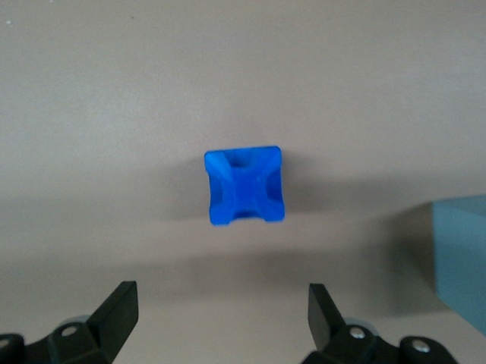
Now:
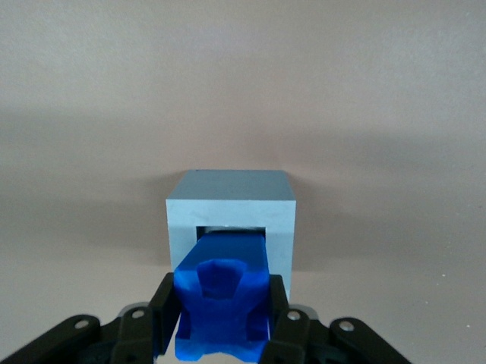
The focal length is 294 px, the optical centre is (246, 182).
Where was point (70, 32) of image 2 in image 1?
[317, 74]
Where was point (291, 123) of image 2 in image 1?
out of view
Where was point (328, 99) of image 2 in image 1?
out of view
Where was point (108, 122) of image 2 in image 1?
[351, 159]
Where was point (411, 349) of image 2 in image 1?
out of view
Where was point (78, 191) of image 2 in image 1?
[314, 238]
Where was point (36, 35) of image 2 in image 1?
[284, 82]
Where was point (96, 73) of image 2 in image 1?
[341, 111]
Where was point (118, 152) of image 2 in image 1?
[360, 190]
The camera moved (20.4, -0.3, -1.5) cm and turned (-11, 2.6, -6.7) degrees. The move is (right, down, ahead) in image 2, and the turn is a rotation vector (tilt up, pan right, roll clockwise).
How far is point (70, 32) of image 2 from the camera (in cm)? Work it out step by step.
Match in image 1: (317, 74)
Lens distortion: small
Corrected for the turn = (317, 74) rotated by (11, -2.6, 6.7) degrees = (325, 15)
Disparity in x = 325 - 70 = 255 px
Pixels from centre = 325 - 246 = 79 px
Depth = (focal length × move right - pixels from centre × move ahead) / disparity = (294 × 20.4 - 79 × (-1.5)) / 255 = (5997.6 - (-118.5)) / 255 = 6116.1 / 255 = 24.0 cm
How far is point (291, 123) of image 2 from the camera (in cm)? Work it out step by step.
Match in image 1: out of view, so can't triangulate
Depth ≈ 25.9 cm
